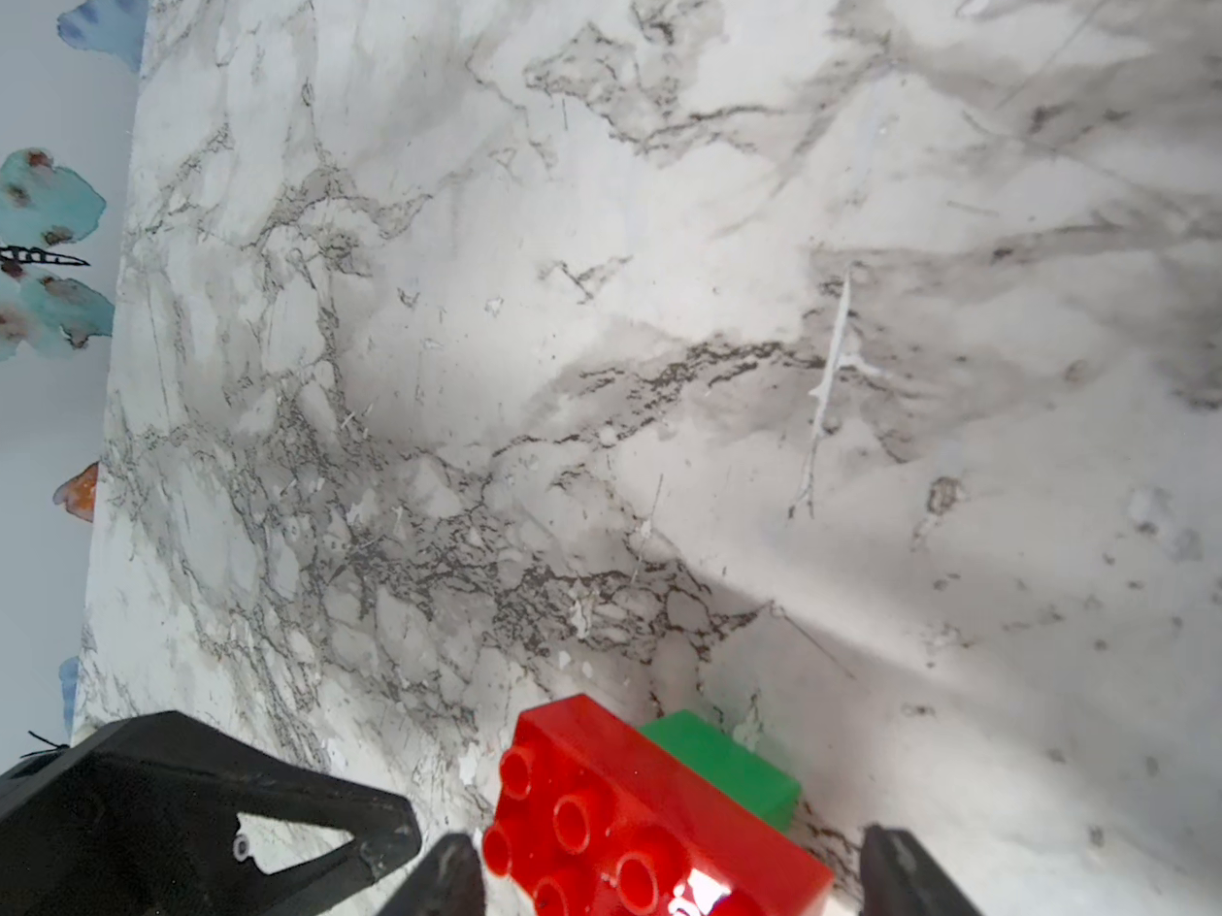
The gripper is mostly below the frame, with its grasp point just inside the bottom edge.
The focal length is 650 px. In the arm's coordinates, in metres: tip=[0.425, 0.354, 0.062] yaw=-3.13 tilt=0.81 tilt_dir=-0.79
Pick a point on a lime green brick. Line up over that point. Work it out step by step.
Lime green brick: at (732, 768)
Going straight down, the gripper lands at: (709, 844)
Offset right in the picture ~ -0.012 m (as if seen from straight overhead; perspective puts the point's pixel right of the landing spot)
Offset up in the picture ~ 0.003 m
Picture right, in the arm's axes = (cos(yaw), sin(yaw)) = (cos(-3.13), sin(-3.13)) = (-1.000, -0.012)
Picture up, in the arm's axes = (-sin(yaw), cos(yaw)) = (0.012, -1.000)
Move = offset right * picture right + offset up * picture up = -0.012 * (-1.000, -0.012) + 0.003 * (0.012, -1.000) = (0.012, -0.003) m
Target = tip + move = (0.425, 0.354) + (0.012, -0.003) = (0.437, 0.351) m
Length of the move = sqrt(0.012**2 + (-0.003)**2) = 0.012 m
Lined up to begin with (within 0.02 m)? 0.012 < 0.02, so yes
